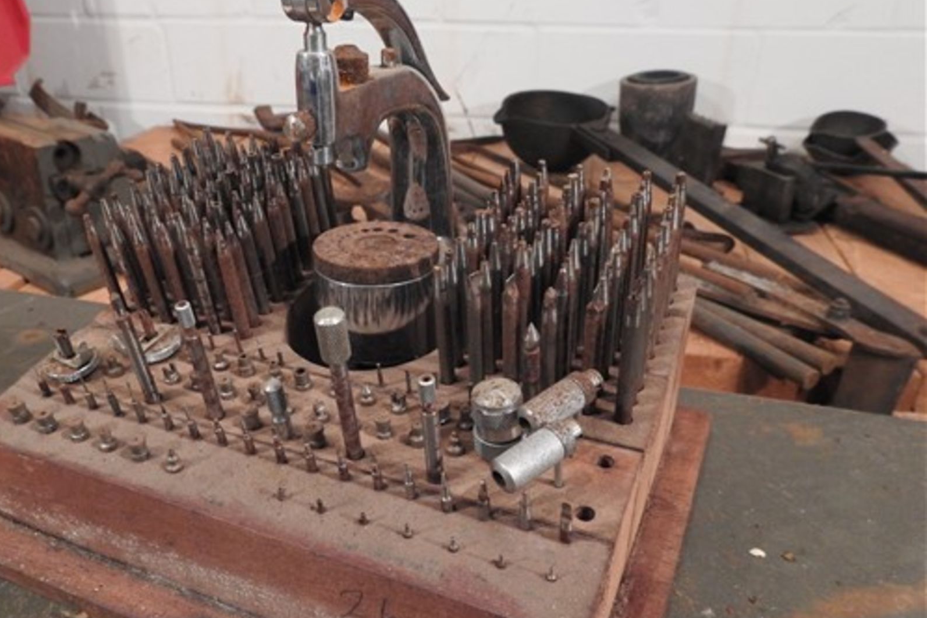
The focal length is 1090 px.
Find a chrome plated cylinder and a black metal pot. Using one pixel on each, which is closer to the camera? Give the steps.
Chrome plated cylinder: pixel (535, 455), depth ~ 38.5 cm
Black metal pot: pixel (551, 126), depth ~ 85.8 cm
Compare the depths: 38.5 < 85.8
Closer: chrome plated cylinder
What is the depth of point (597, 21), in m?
0.916
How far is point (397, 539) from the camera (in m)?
0.404
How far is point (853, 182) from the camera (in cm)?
86.0
